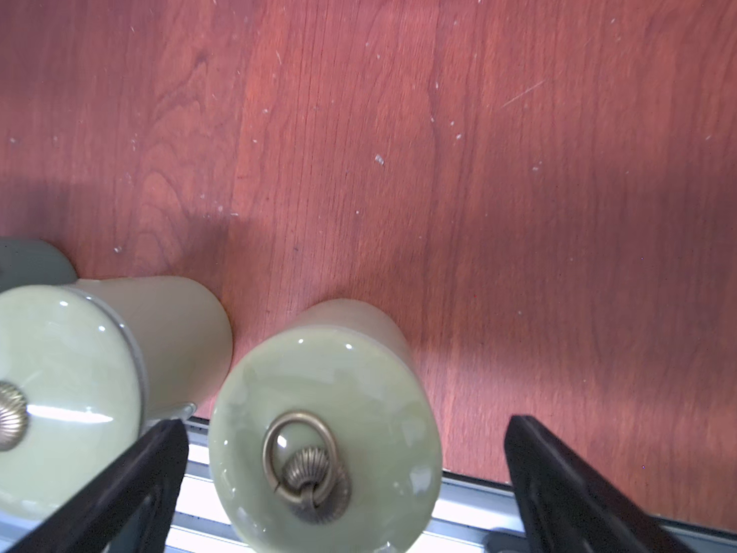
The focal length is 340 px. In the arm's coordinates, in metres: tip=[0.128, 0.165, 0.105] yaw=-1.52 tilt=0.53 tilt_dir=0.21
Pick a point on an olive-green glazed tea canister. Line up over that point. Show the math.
Olive-green glazed tea canister: pixel (325, 384)
Going straight down, the gripper lands at: (354, 433)
Gap right in the image ≈ -0.009 m
Gap up in the image ≈ 0.013 m
Image right, in the arm's axes = (cos(yaw), sin(yaw)) = (cos(-1.52), sin(-1.52)) = (0.051, -0.999)
Image up, in the arm's axes = (-sin(yaw), cos(yaw)) = (0.999, 0.051)
Move = gap right × image right + gap up × image up = -0.009 × (0.051, -0.999) + 0.013 × (0.999, 0.051) = (0.013, 0.010) m
Target = tip + move = (0.128, 0.165) + (0.013, 0.010) = (0.141, 0.175) m
Distance to move = √(0.013² + 0.010²) = 0.016 m
Lined up to begin with (within 0.02 m)? 0.016 < 0.02, so yes
